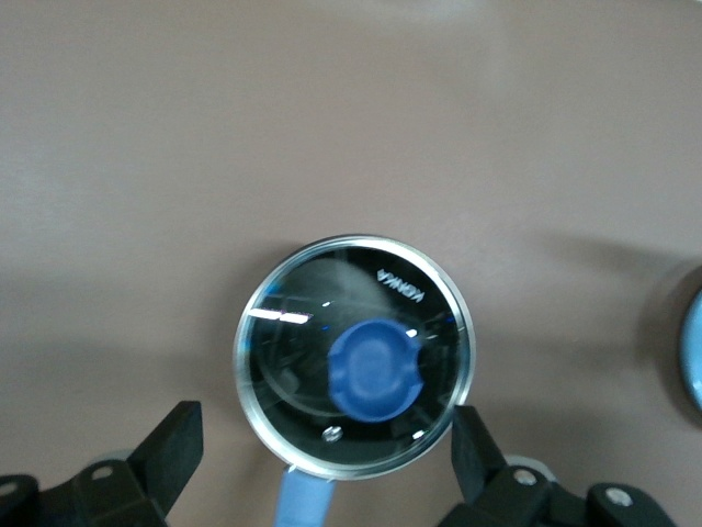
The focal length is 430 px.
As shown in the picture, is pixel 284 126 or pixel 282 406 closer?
pixel 282 406

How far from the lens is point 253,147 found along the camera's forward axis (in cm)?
37.4

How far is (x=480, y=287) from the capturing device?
16.28 inches

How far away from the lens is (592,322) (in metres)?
0.437

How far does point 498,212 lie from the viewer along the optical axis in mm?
418

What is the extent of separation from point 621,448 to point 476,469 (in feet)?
1.396

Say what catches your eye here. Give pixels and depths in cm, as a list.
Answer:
- blue handle [302, 506]: 29.9 cm
- lid [353, 372]: 25.5 cm

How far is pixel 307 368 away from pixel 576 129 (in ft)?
1.198

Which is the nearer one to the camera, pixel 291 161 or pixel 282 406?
pixel 282 406

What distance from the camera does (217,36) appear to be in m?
0.369

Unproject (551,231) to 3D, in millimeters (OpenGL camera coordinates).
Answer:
(199, 38, -429)

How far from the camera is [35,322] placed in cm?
33.9

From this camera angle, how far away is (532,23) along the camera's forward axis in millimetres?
429

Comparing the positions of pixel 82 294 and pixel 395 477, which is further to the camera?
pixel 395 477

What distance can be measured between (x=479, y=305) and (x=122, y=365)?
12.76 inches

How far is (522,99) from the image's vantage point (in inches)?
16.74

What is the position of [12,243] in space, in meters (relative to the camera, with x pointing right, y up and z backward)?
(-0.273, 0.020, -0.337)

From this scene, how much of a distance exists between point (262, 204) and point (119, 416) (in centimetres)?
21.4
